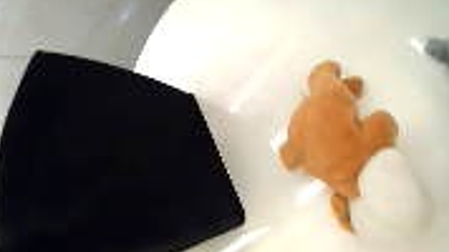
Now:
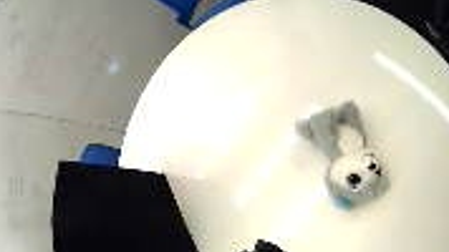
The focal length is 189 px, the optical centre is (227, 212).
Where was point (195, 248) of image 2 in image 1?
[240, 205]
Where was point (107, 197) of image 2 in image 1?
[100, 102]
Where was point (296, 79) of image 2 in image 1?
[408, 0]
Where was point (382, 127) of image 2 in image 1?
out of view
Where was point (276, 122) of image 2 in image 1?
[392, 33]
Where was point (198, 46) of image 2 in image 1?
out of view
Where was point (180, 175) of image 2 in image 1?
[221, 93]
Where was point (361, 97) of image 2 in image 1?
out of view
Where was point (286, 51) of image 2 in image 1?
out of view
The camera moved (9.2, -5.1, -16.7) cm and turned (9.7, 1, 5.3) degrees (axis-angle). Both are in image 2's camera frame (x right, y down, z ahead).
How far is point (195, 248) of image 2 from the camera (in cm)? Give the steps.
Match in image 1: (240, 205)
Lens distortion: small
With the camera's turn undone = (240, 205) rotated by (-9.7, -1, -5.3) degrees = (238, 236)
Shift in x = 238 - 195 = 43 px
Pixels from centre = 238 - 227 = 11 px
Depth = (focal length * move right - pixels from centre * move ahead) / shift = (189 * 9.2 - 11 * (-16.7)) / 43 = (1738.8 - (-183.7)) / 43 = 1922.5 / 43 = 44.7 cm
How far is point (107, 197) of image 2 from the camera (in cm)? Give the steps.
Match in image 1: (100, 102)
Lens distortion: too large to triangulate
Estimated depth ≈ 35.1 cm
